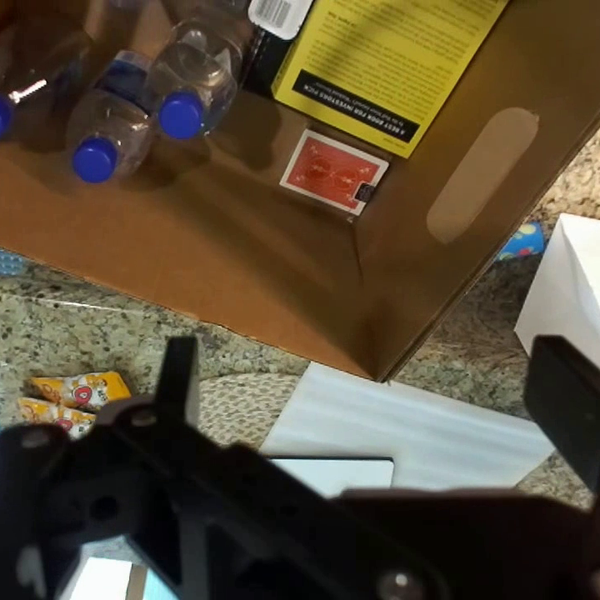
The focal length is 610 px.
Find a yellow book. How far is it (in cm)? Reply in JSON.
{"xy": [391, 66], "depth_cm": 52.3}
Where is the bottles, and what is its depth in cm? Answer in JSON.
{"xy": [111, 129], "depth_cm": 46.6}
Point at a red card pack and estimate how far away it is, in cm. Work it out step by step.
Location: (335, 171)
Edges: (291, 155), (372, 190)
Apparent size = √((372 − 291)² + (190 − 155)²) = 88 px
Physical size ≈ 9.0 cm
Depth = focal length × physical size ÷ apparent size = 610 × 9.0 ÷ 88 = 62.4 cm
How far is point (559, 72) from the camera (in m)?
0.380
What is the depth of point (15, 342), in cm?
65.0
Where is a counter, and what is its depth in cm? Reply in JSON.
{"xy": [117, 321], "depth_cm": 62.3}
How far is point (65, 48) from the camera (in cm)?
52.5
